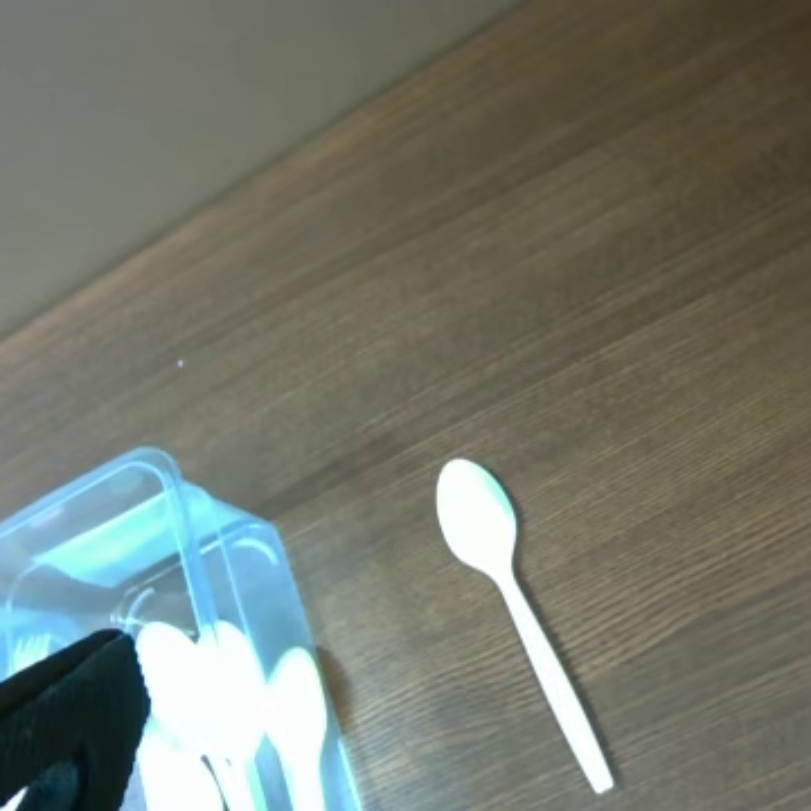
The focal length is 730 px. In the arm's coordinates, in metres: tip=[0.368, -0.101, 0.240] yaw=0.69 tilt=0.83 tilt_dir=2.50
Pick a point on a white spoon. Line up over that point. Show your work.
White spoon: pixel (474, 508)
Spot straight below the gripper: (644, 682)
Gap right in the picture ≈ -0.080 m
Gap up in the picture ≈ 0.083 m
Picture right, in the arm's axes = (cos(yaw), sin(yaw)) = (cos(0.69), sin(0.69)) = (0.771, 0.637)
Picture up, in the arm's axes = (-sin(yaw), cos(yaw)) = (-0.637, 0.771)
Move = gap right × picture right + gap up × picture up = -0.080 × (0.771, 0.637) + 0.083 × (-0.637, 0.771) = (-0.115, 0.013) m
New position = tip + move = (0.368, -0.101) + (-0.115, 0.013) = (0.253, -0.088) m
Distance to move = √((-0.115)² + 0.013²) = 0.116 m
Lined up to begin with (within 0.02 m)? 0.116 ≥ 0.02, so no
